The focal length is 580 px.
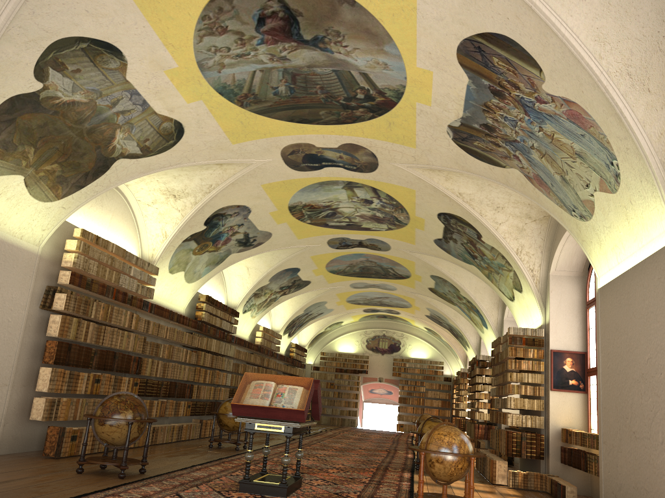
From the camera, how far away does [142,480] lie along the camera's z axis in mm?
9764

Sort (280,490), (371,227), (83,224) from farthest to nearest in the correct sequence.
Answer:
(371,227) > (83,224) > (280,490)

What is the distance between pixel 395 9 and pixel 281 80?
3.19 metres

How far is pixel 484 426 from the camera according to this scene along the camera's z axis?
21.4 metres

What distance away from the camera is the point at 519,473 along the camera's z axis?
43.9 ft

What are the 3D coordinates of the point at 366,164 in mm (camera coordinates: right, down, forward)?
(856, -2418, 14462)

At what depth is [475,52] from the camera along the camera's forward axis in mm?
8613

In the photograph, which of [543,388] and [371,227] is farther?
[371,227]

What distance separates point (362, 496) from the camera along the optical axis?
1017cm

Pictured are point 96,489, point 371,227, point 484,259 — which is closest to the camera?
point 96,489

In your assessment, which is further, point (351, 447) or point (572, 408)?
point (351, 447)

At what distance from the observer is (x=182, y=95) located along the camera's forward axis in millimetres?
11191

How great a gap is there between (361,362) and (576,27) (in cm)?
3389

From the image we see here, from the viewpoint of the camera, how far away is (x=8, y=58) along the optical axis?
8.81 meters

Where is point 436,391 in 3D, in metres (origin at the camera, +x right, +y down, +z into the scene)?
(7.08, 8.90, 39.13)

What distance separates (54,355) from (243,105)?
21.3 feet

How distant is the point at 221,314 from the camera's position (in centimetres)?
2168

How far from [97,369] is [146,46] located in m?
7.58

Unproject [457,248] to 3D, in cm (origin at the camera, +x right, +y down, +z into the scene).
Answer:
(395, -37, 1818)

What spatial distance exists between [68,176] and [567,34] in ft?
31.1

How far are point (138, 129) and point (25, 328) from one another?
471 cm

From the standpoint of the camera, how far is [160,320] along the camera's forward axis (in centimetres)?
1786

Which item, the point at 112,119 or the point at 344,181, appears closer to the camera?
the point at 112,119
